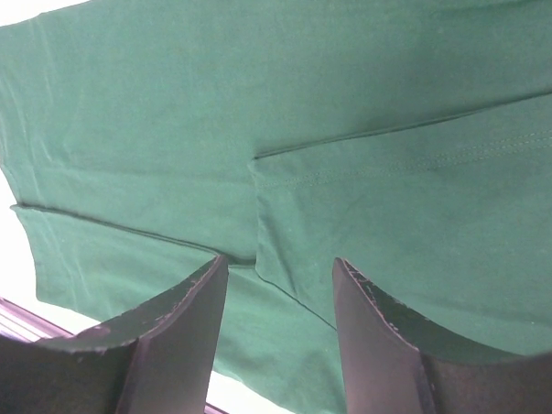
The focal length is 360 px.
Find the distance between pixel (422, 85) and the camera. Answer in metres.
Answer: 0.175 metres
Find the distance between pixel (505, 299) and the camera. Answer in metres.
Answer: 0.188 metres
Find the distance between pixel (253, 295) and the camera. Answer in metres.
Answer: 0.285 metres
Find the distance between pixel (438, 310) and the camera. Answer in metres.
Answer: 0.211 metres
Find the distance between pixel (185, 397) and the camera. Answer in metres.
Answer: 0.094 metres
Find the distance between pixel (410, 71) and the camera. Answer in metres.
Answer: 0.176 metres
